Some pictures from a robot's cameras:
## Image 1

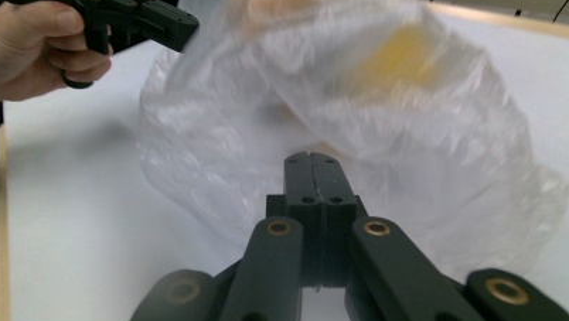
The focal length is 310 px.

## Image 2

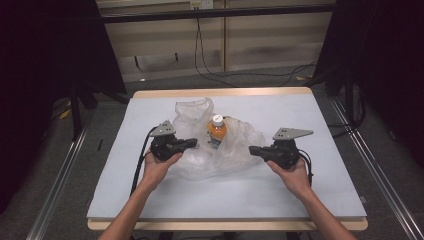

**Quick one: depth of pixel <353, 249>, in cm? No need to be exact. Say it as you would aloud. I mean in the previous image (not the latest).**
seven centimetres

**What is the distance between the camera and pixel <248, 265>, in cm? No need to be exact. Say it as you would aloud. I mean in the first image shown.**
six centimetres

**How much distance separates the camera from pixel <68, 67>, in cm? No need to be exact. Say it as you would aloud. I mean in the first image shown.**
twenty-six centimetres

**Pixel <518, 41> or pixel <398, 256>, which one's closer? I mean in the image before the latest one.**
pixel <398, 256>

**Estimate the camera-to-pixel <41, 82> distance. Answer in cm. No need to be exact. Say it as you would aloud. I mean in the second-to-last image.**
twenty-seven centimetres

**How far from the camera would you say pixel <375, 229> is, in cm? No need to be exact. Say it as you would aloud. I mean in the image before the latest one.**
seven centimetres

